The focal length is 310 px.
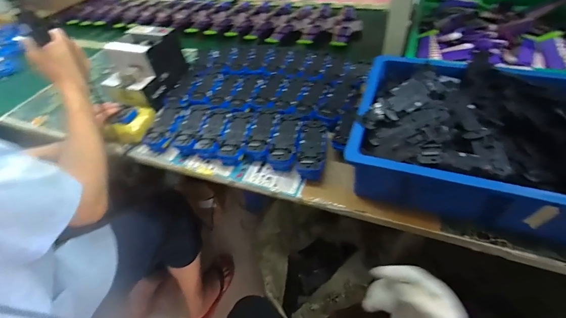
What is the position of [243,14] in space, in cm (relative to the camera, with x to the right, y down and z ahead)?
(-14.1, -51.9, 110.6)

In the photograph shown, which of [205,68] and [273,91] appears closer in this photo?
[273,91]

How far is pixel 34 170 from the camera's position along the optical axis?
48.2cm

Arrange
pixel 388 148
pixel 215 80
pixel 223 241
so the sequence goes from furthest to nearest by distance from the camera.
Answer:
pixel 223 241 → pixel 215 80 → pixel 388 148

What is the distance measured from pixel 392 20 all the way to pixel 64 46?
0.681 metres

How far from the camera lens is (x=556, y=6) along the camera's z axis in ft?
2.749

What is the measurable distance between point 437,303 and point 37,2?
1.596m

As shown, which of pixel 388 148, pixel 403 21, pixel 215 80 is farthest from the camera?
pixel 215 80

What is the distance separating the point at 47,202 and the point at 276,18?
0.883 meters

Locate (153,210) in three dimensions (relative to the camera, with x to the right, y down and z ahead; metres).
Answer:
(-0.389, 0.155, 0.923)

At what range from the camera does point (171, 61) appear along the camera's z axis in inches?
31.03

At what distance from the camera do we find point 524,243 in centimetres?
48.6

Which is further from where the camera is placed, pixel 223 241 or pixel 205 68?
pixel 223 241

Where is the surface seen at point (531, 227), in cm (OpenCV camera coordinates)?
(37.7, 10.4, 46.5)

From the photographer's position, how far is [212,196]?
1.307m

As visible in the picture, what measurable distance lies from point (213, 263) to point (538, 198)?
1.062 m

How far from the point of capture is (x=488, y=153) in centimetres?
50.0

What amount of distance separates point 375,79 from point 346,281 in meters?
0.468

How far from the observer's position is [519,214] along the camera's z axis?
0.448 metres

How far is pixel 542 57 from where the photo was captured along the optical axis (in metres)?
0.715

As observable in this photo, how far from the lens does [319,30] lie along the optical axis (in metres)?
0.965

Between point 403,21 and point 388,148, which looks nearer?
point 388,148

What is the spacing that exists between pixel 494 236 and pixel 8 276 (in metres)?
0.766
